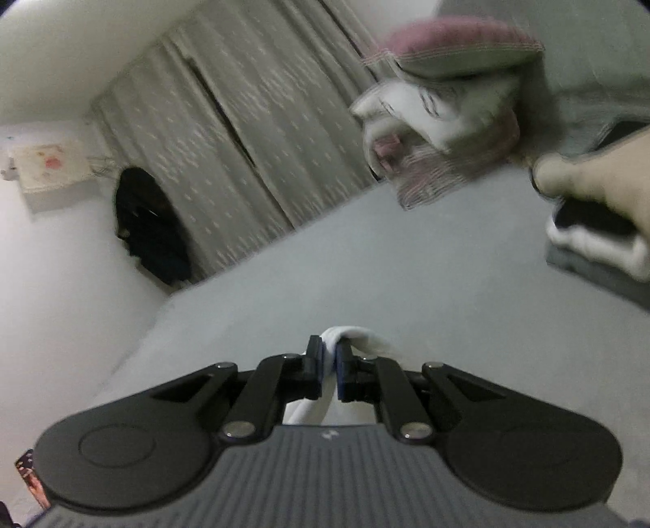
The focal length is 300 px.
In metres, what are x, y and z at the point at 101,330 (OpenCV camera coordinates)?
(-1.574, 0.423, 1.646)

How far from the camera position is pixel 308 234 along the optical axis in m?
1.316

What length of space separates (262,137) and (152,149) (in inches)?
41.15

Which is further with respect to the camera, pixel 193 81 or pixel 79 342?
pixel 193 81

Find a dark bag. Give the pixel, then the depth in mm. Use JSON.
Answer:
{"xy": [150, 228], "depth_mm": 2185}

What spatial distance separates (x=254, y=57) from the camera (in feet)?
6.323

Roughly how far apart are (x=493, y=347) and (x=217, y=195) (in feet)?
8.084

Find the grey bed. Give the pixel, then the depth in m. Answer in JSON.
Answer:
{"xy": [406, 264], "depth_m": 0.589}

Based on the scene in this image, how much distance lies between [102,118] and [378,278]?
311.4 centimetres

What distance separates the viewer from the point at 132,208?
2093 millimetres

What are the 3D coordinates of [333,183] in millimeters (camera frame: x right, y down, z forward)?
(49, -678, 2319)

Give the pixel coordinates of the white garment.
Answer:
(354,335)

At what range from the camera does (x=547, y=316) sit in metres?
0.279

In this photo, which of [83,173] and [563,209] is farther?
[83,173]

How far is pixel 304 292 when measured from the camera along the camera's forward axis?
2.456ft

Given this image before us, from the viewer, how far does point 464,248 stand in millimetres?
510

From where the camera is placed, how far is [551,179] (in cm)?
26.6

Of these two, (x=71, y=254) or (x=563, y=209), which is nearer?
(x=563, y=209)

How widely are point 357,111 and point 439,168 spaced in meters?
0.496

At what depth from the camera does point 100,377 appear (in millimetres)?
1456
